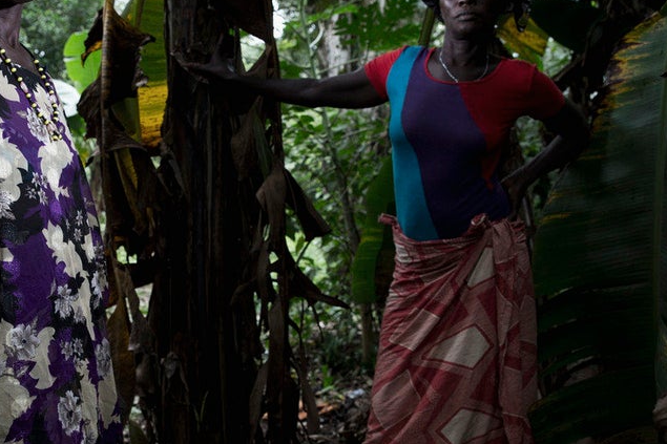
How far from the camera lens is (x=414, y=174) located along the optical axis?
2423 millimetres

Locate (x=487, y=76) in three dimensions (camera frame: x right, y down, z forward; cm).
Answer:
(40, -38, 239)

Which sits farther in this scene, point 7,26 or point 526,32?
point 526,32

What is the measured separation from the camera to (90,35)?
2.41 metres

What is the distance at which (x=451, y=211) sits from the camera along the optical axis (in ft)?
7.97

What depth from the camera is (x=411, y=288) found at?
248 centimetres

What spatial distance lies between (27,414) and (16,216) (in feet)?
1.16

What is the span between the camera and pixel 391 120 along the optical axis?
96.9 inches

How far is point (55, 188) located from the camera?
1.52 metres

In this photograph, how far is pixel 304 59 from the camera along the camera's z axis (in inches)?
262

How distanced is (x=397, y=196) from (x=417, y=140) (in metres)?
0.19

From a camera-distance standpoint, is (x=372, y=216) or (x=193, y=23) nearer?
(x=193, y=23)

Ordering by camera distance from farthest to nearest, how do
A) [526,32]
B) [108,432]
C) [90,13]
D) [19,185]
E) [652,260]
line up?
[90,13] → [526,32] → [652,260] → [108,432] → [19,185]

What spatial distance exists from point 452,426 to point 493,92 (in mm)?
916

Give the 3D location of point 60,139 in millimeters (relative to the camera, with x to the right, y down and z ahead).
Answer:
(-530, -163, 1600)

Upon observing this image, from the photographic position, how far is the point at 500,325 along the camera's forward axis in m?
2.43

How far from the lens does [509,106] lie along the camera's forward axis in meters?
2.40

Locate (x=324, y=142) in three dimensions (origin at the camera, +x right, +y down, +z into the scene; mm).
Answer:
(-62, -423, 4617)

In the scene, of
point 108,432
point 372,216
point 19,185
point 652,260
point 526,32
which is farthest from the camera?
point 526,32

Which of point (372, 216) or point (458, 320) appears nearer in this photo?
point (458, 320)

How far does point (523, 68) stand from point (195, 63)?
2.90ft

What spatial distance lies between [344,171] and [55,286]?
10.5 feet

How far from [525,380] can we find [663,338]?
1.25ft
